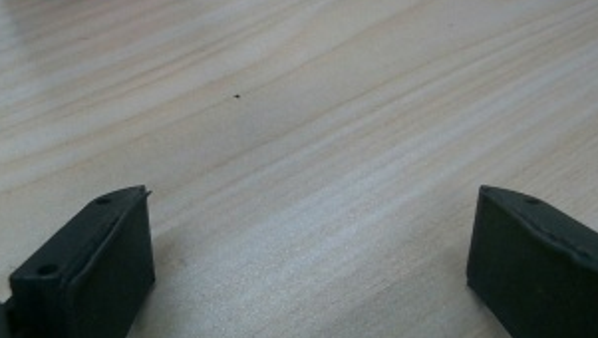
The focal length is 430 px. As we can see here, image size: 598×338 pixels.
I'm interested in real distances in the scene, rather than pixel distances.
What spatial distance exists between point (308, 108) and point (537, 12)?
0.314 ft

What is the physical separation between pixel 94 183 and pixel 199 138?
0.032 meters

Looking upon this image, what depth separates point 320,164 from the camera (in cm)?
12.3

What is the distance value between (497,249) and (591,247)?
1.7 cm

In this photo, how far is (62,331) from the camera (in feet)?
0.193

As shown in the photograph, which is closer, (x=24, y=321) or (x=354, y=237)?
(x=24, y=321)

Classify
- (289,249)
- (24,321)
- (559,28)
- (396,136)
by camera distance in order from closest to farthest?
(24,321)
(289,249)
(396,136)
(559,28)

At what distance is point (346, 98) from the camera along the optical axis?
13.6cm

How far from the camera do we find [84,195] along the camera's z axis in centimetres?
11.3

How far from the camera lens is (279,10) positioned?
154 mm

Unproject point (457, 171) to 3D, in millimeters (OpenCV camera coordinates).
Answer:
(45, 1, 125)

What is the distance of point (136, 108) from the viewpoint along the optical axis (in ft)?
0.423

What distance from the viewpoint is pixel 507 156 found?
0.128 m

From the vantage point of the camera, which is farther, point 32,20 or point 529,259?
point 32,20

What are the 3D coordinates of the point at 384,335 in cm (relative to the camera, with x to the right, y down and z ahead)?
(2.0, 3.9, 10.1)

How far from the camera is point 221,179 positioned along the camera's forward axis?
11.8cm

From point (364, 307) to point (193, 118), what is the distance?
72 millimetres

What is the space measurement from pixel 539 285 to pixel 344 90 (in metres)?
0.082

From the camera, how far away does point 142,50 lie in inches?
5.55

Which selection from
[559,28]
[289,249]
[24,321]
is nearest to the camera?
[24,321]

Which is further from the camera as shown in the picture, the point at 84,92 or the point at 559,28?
the point at 559,28

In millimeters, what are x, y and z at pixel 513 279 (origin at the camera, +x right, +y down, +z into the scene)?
(39, 20, 80)

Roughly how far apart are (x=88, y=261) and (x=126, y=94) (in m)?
0.080
